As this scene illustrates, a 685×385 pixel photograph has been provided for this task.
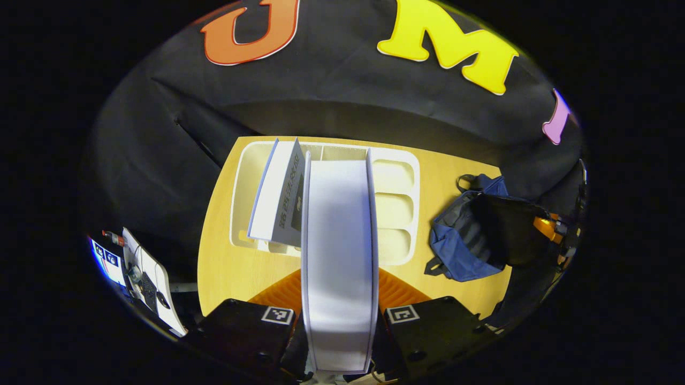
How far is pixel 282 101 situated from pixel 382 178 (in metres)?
0.329

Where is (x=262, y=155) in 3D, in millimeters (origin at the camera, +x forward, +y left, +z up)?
(312, 161, 92)

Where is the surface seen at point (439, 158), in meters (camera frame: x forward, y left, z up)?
(0.525, -0.353, 0.150)

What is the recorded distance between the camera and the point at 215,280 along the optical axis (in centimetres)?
33.8

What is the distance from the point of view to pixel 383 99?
1.073ft

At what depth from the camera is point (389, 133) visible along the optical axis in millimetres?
459

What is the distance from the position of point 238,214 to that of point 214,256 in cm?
25.6

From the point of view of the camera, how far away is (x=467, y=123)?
34.3 cm

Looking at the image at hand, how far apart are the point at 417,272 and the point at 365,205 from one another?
0.421 metres

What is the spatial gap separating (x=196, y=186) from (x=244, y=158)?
1.895 ft

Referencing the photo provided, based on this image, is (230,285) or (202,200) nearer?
(230,285)

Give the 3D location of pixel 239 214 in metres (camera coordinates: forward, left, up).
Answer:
(0.288, 0.200, -0.042)

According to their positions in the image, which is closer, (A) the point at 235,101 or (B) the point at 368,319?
(B) the point at 368,319

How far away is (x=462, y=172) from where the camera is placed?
509mm

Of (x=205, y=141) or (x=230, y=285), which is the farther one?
(x=205, y=141)

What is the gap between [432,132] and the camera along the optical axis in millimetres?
424

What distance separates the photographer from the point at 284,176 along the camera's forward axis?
0.204 metres

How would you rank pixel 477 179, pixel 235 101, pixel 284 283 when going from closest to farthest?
pixel 284 283
pixel 235 101
pixel 477 179

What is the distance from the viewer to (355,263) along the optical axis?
0.297ft

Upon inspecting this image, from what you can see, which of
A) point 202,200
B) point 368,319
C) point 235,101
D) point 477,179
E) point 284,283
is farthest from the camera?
point 202,200

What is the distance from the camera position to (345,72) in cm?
26.5

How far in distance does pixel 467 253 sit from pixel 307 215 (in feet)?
1.679

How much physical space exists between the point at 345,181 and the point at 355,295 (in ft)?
0.273
